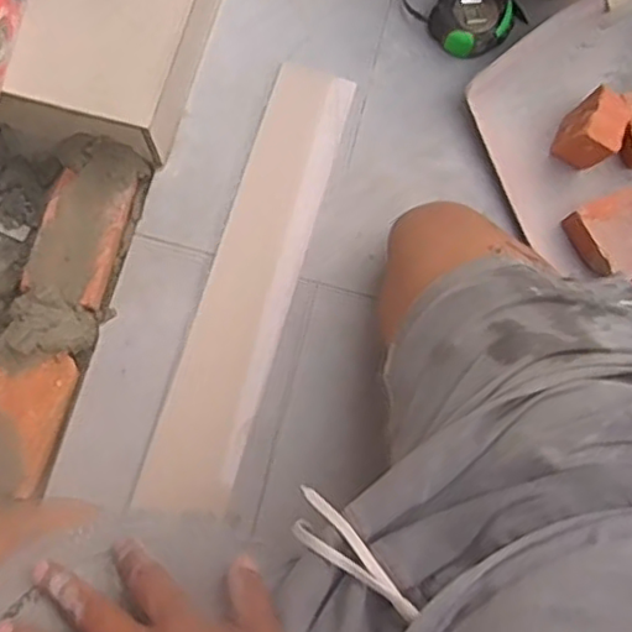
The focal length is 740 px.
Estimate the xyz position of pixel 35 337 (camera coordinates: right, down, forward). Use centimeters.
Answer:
(-27.1, 1.8, 71.6)

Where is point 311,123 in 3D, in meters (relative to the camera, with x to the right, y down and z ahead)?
(-0.005, -0.209, 0.777)

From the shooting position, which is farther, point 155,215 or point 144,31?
point 155,215

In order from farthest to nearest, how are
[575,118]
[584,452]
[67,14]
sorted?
[575,118]
[67,14]
[584,452]

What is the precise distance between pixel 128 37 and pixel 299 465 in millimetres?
449

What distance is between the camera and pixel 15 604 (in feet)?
1.510

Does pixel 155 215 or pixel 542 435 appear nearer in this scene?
pixel 542 435

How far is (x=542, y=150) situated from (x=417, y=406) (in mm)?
376

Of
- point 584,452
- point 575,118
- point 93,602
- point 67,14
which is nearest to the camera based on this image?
point 93,602

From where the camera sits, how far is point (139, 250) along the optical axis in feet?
2.507

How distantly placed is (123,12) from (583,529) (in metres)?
0.599

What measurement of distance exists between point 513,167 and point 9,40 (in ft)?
1.742

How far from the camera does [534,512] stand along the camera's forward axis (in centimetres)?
47.4

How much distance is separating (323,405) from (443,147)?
30.6 centimetres

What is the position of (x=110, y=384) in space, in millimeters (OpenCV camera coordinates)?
(-203, 64, 741)

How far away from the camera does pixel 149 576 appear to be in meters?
0.452

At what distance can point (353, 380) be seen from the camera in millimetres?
736

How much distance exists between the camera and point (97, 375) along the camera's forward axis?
74.0 cm

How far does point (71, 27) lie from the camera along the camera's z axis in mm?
692

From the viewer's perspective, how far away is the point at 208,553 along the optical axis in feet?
1.730

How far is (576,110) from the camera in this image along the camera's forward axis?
0.767 m

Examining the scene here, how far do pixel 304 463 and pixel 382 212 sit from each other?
268mm

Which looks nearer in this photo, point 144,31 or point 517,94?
point 144,31
